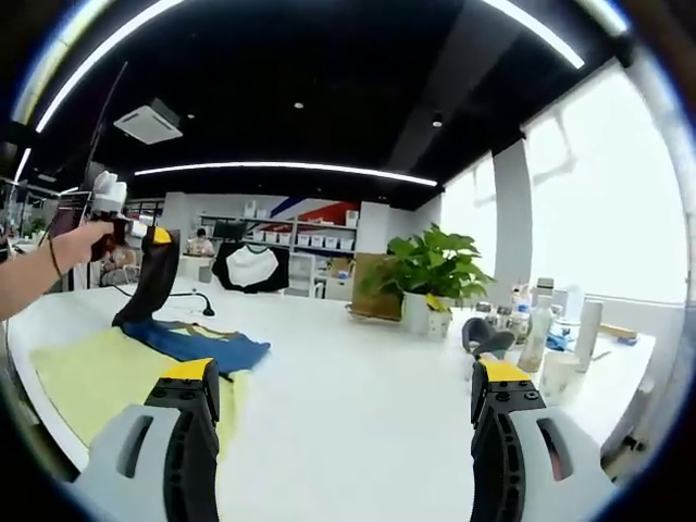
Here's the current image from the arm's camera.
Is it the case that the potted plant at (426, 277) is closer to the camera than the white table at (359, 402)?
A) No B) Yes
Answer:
A
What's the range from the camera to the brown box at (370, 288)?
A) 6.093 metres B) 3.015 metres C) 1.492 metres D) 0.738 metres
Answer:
D
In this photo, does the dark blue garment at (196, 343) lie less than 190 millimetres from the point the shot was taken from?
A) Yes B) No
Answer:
B
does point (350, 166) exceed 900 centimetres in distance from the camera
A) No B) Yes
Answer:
A
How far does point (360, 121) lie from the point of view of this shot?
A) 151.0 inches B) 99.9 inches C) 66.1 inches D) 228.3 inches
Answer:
B
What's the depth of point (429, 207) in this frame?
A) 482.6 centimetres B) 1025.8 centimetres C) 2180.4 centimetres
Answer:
A
